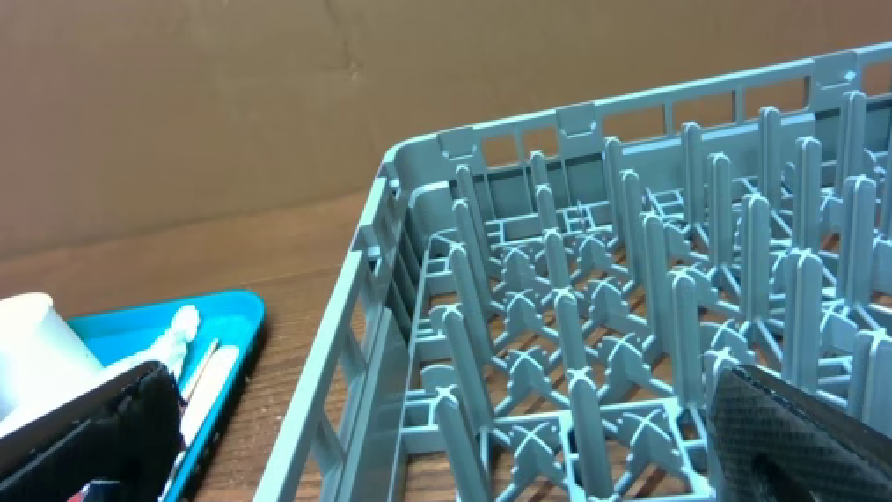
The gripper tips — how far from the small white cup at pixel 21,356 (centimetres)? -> Approximately 37.6 cm.
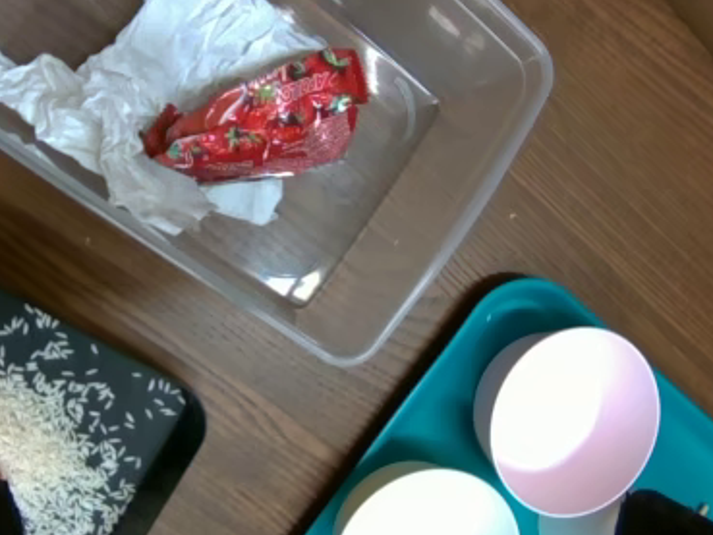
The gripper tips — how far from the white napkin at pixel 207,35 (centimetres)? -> Approximately 29.3 cm.
